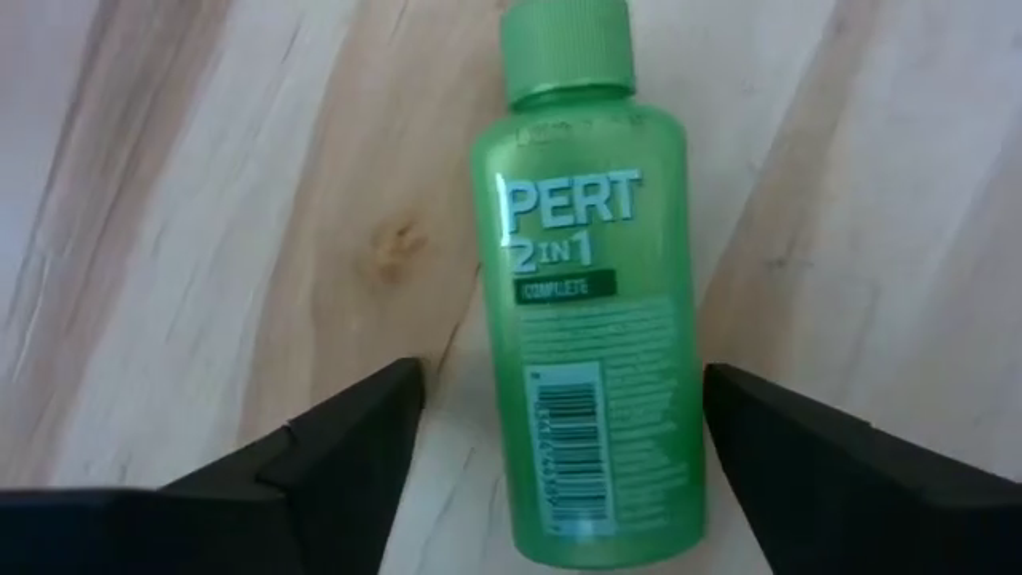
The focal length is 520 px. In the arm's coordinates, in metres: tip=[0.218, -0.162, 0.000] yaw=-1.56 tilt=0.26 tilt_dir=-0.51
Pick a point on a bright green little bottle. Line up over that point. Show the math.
Bright green little bottle: at (580, 176)
Spot straight below the gripper: (562, 383)
Error right in the picture ≈ -0.005 m (measured in the arm's xy plane; from this camera angle, the point appears right of the landing spot)
Error up in the picture ≈ 0.040 m
Picture right, in the arm's axes = (cos(yaw), sin(yaw)) = (cos(-1.56), sin(-1.56)) = (0.011, -1.000)
Picture up, in the arm's axes = (-sin(yaw), cos(yaw)) = (1.000, 0.011)
Move = error right · picture right + error up · picture up = -0.005 · (0.011, -1.000) + 0.040 · (1.000, 0.011) = (0.040, 0.005) m
Goal = tip + move = (0.218, -0.162) + (0.040, 0.005) = (0.258, -0.157) m
Length of the move = √(0.040² + 0.005²) = 0.040 m
Lined up already (within 0.02 m)? 0.040 ≥ 0.02, so no
